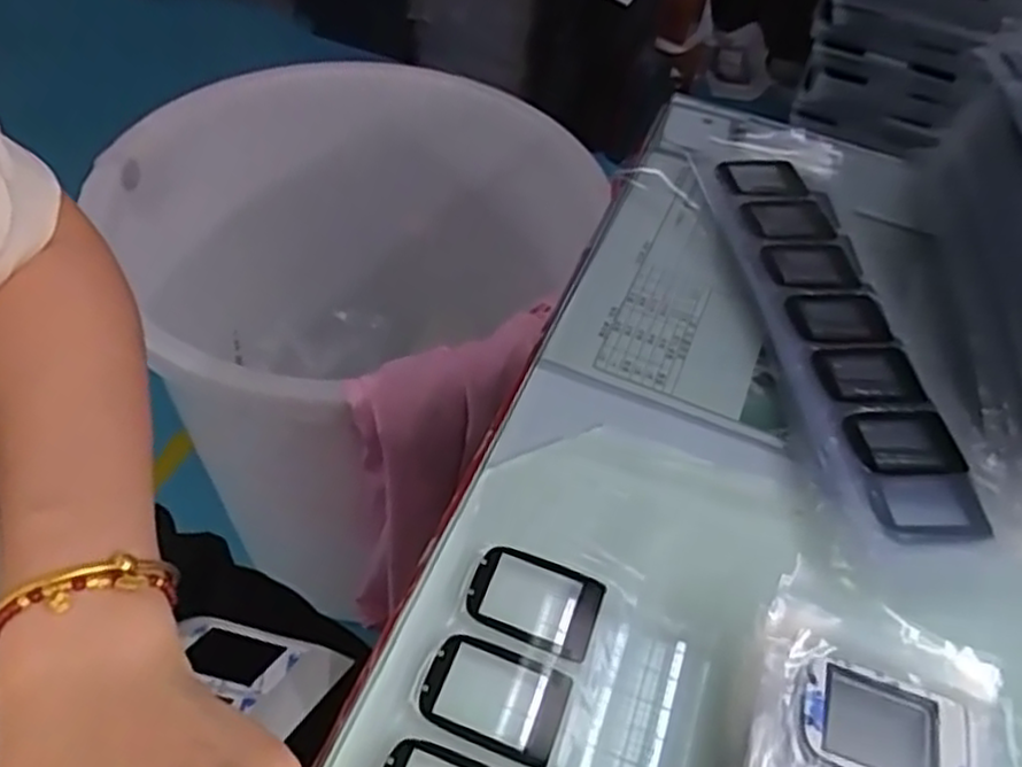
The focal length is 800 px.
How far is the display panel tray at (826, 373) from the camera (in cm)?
43.9
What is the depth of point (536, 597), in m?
0.317
